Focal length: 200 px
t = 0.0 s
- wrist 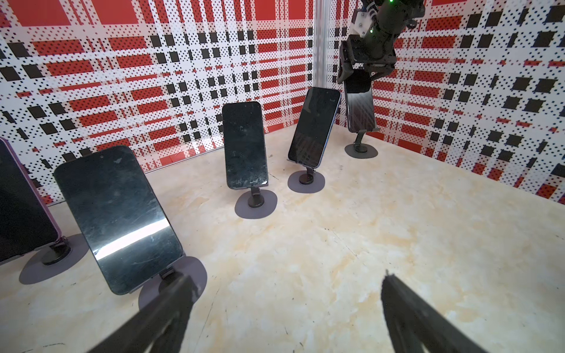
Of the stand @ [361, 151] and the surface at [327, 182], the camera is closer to the surface at [327, 182].
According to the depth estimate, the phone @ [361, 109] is five hundred three millimetres from the camera.
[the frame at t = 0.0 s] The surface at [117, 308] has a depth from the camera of two hundred fifty-one millimetres.
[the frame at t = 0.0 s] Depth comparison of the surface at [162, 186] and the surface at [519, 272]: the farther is the surface at [162, 186].
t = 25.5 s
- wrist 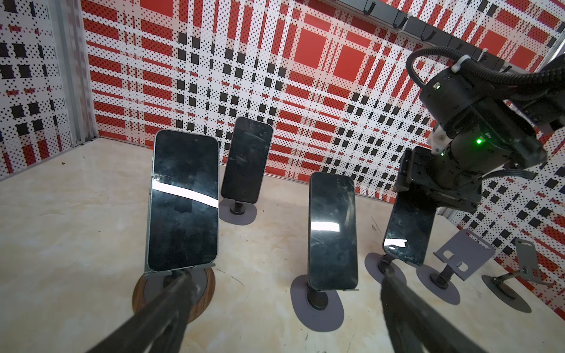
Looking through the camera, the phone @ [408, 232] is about three hundred sixty-six millimetres away.
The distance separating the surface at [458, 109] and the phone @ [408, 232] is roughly two hundred twelve millimetres.
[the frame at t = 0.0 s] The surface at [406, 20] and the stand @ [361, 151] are two hundred sixty-six millimetres apart.
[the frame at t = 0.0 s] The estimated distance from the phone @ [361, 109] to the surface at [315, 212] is two hundred ninety-one millimetres.
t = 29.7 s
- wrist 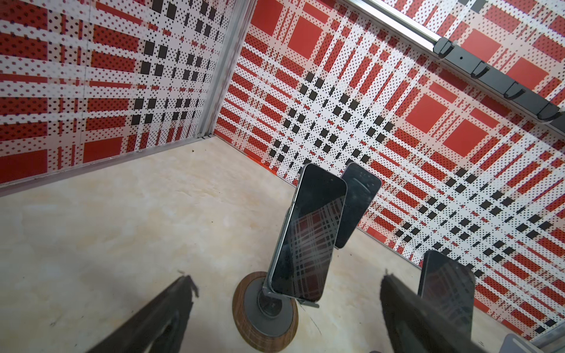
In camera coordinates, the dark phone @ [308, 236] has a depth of two hundred thirty-nine millimetres.
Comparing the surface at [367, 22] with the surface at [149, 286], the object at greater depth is the surface at [367, 22].
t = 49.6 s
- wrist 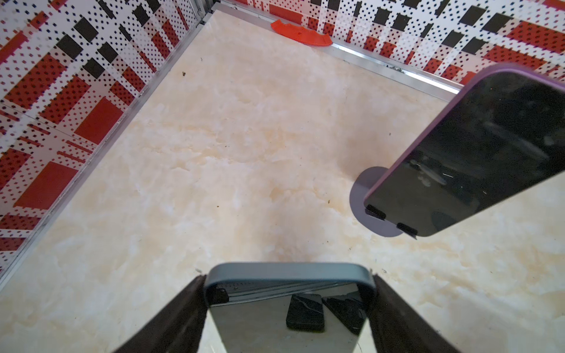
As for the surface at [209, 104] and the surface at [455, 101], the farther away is the surface at [209, 104].
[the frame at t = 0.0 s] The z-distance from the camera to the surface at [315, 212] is three hundred sixty-five millimetres.
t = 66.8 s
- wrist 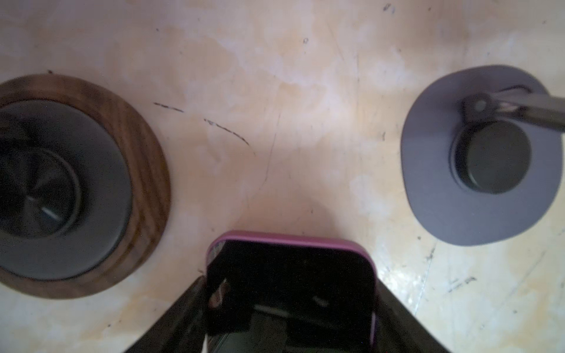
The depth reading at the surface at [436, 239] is one hundred two millimetres.
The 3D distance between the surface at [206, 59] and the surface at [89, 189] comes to seventy-three millimetres.
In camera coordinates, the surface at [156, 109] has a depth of ninety-two millimetres.
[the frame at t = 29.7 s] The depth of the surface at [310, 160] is six hundred thirty-two millimetres.
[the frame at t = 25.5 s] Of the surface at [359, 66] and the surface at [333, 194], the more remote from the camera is the surface at [359, 66].
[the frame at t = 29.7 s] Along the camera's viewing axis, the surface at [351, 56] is five hundred five millimetres out.
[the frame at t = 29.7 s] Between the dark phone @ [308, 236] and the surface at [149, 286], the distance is one hundred eighty-seven millimetres.
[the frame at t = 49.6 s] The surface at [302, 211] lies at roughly two hundred sixty-one millimetres from the camera.
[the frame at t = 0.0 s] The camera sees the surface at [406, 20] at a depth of three hundred forty-nine millimetres.
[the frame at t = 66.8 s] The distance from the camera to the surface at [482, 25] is ninety-six millimetres.
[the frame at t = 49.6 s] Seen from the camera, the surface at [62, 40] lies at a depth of two hundred fifty-one millimetres.
